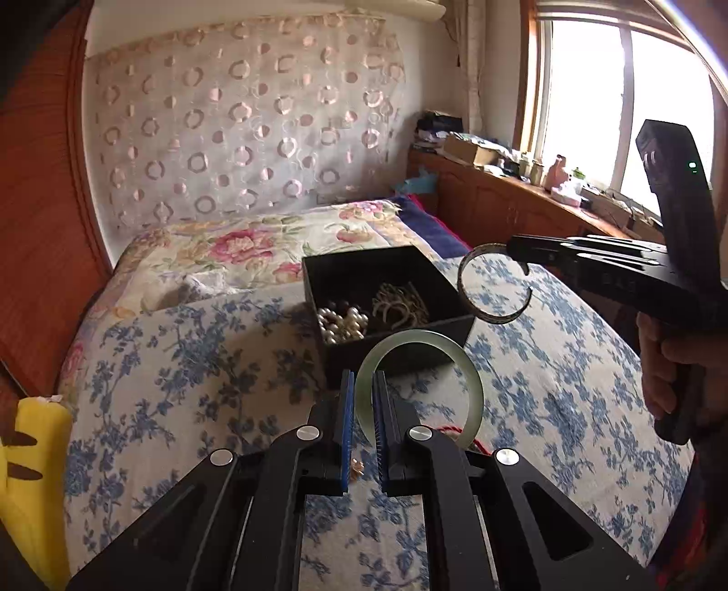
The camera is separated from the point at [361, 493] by 0.16 meters.
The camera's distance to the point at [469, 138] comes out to 1.47 meters.
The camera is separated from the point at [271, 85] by 1.33 meters.
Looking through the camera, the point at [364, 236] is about 1.11 meters away.
